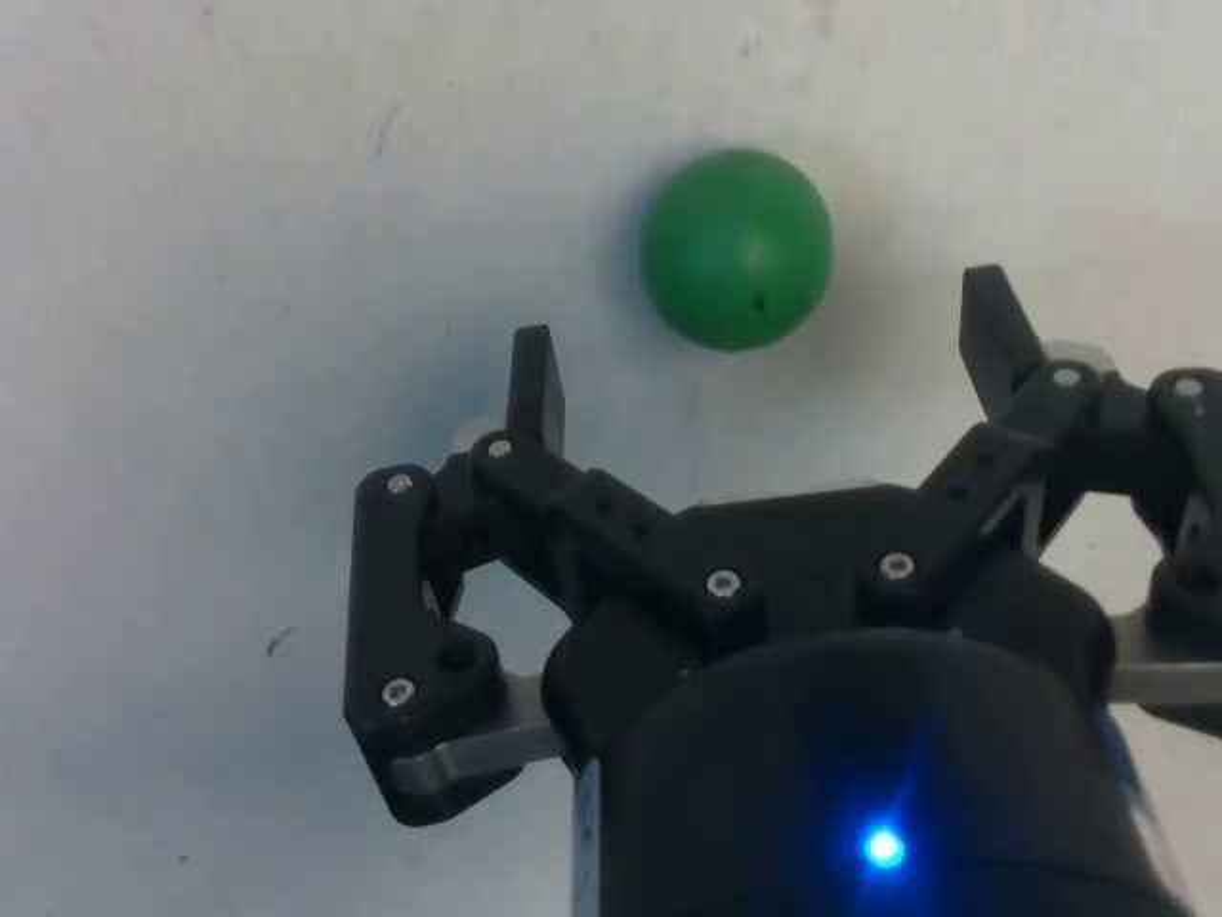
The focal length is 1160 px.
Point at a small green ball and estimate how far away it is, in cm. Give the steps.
Pixel: (736, 239)
Edge pixels: (736, 149), (736, 348)
Apparent span = 348 - 149 = 199 px
Physical span ≈ 4.2 cm
Distance = focal length * physical span / apparent span = 1160 * 4.2 / 199 = 24.5 cm
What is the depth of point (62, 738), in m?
0.39
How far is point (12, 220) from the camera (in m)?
0.27
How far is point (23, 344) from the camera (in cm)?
29.4
